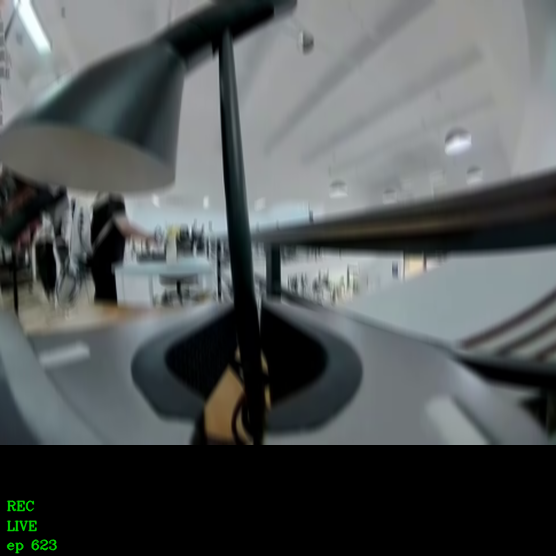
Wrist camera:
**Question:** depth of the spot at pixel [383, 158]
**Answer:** Around 5.60m

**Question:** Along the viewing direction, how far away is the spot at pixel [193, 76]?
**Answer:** Around 2.45m

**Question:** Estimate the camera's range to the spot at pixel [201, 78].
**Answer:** Around 2.57m

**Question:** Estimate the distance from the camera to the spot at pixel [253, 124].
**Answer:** Around 4.32m

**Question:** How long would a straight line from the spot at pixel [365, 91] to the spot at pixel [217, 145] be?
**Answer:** Around 4.37m

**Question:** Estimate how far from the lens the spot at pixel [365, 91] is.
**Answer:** Around 3.21m

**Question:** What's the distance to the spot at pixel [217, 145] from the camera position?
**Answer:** Around 5.01m

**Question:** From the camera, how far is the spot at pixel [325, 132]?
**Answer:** Around 4.79m

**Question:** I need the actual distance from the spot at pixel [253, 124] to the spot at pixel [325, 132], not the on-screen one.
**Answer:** Around 2.10m

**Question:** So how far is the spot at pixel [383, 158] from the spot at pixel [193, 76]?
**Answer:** Around 6.21m

